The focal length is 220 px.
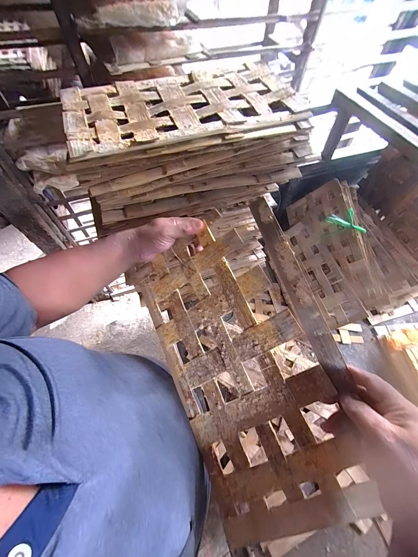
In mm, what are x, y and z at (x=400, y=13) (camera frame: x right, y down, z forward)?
(928, -1285, 1081)

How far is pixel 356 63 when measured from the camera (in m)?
1.220

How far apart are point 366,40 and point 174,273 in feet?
5.504

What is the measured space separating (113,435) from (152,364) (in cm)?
18.1

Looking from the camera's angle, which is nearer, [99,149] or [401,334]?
[99,149]

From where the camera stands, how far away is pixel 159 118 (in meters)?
0.412

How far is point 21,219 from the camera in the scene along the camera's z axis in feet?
3.316

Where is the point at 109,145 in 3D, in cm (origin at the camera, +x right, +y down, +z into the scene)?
(-16.7, -22.3, 37.3)

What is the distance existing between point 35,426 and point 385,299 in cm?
94.8

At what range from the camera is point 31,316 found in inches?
13.56

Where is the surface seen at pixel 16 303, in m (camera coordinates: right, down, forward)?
(-0.274, 0.036, 0.318)

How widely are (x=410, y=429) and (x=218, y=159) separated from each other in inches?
18.71

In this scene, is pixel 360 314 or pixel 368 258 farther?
pixel 368 258

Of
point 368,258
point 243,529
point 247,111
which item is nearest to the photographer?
point 243,529

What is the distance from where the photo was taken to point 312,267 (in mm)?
872

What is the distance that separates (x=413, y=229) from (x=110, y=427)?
120.9cm

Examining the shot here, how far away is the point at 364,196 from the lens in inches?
42.03

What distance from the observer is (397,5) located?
3.484 feet

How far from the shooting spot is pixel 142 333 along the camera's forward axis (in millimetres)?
1535

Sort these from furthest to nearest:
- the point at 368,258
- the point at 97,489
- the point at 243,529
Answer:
the point at 368,258 → the point at 243,529 → the point at 97,489

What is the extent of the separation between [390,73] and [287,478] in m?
1.943

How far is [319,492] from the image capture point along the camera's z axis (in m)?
0.282

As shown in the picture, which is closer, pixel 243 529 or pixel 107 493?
pixel 107 493
